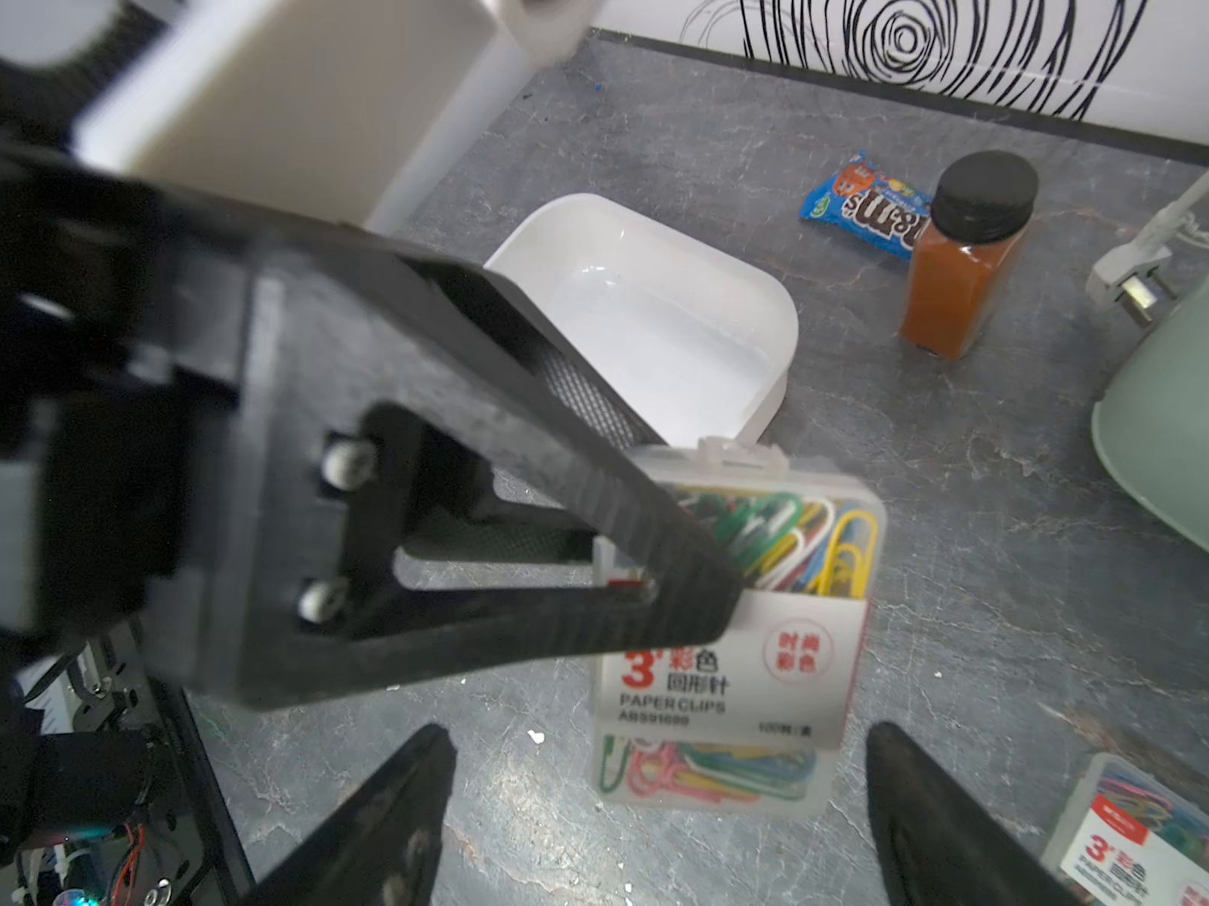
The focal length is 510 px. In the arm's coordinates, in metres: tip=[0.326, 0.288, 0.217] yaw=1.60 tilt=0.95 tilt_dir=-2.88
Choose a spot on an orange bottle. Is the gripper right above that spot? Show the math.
Orange bottle: pixel (969, 240)
Going straight down, the gripper lands at: (663, 739)
Gap right in the picture ≈ 0.119 m
Gap up in the picture ≈ 0.197 m
Picture right, in the arm's axes = (cos(yaw), sin(yaw)) = (cos(1.60), sin(1.60)) = (-0.029, 1.000)
Picture up, in the arm's axes = (-sin(yaw), cos(yaw)) = (-1.000, -0.029)
Move = gap right · picture right + gap up · picture up = 0.119 · (-0.029, 1.000) + 0.197 · (-1.000, -0.029) = (-0.200, 0.113) m
Goal = tip + move = (0.326, 0.288) + (-0.200, 0.113) = (0.126, 0.401) m
Distance to move = √((-0.200)² + 0.113²) = 0.230 m
Lined up (within 0.02 m)? 0.230 ≥ 0.02, so no
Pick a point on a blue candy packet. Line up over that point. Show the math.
Blue candy packet: pixel (867, 202)
Going straight down, the gripper lands at: (663, 739)
Gap right in the picture ≈ 0.094 m
Gap up in the picture ≈ 0.309 m
Picture right, in the arm's axes = (cos(yaw), sin(yaw)) = (cos(1.60), sin(1.60)) = (-0.029, 1.000)
Picture up, in the arm's axes = (-sin(yaw), cos(yaw)) = (-1.000, -0.029)
Move = gap right · picture right + gap up · picture up = 0.094 · (-0.029, 1.000) + 0.309 · (-1.000, -0.029) = (-0.312, 0.085) m
Goal = tip + move = (0.326, 0.288) + (-0.312, 0.085) = (0.014, 0.373) m
Distance to move = √((-0.312)² + 0.085²) = 0.323 m
Lined up before the move (within 0.02 m)? 0.323 ≥ 0.02, so no
